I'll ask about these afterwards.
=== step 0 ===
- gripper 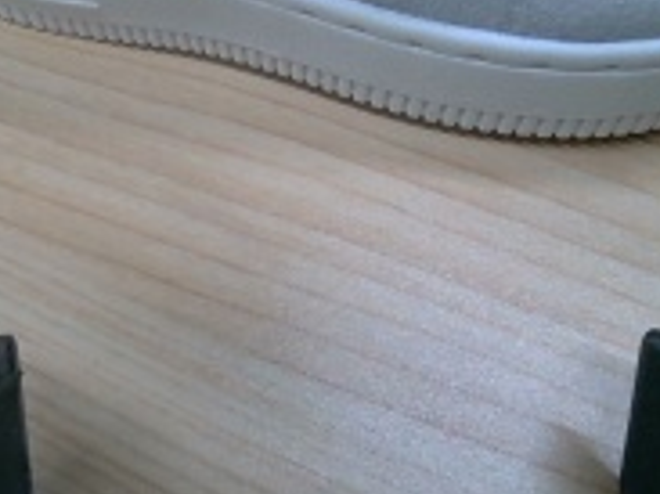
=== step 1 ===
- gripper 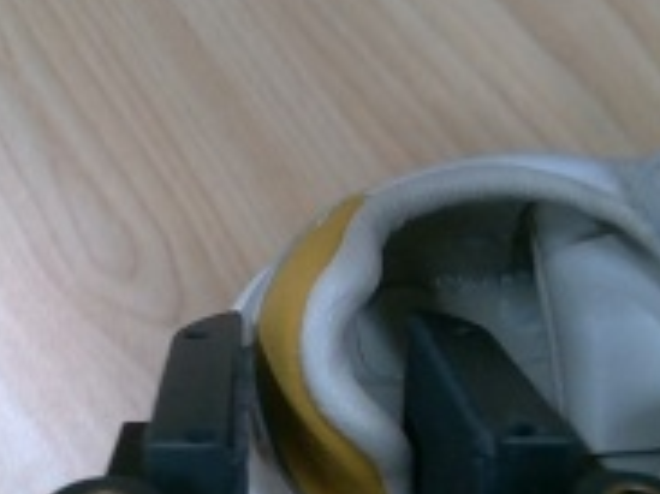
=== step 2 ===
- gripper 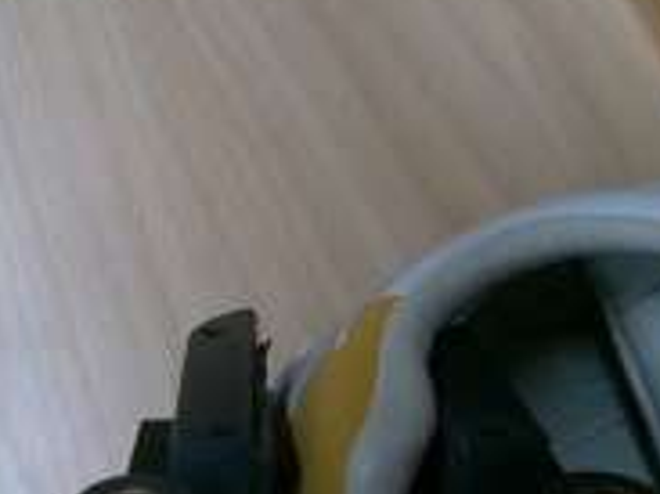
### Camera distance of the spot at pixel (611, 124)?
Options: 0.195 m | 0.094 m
0.195 m

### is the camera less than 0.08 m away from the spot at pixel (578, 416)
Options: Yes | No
No

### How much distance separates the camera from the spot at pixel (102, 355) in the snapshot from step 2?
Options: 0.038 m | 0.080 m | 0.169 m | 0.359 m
0.169 m

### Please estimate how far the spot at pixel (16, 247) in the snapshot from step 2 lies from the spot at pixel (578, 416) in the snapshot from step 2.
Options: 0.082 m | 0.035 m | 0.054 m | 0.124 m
0.124 m

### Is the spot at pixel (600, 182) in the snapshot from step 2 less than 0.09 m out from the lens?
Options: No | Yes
No

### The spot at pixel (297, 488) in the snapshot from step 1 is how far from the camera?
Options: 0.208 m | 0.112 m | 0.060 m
0.112 m

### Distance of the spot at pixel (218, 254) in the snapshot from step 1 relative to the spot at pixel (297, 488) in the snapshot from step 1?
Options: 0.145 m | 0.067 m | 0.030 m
0.067 m

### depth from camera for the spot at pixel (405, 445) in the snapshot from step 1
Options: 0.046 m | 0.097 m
0.097 m

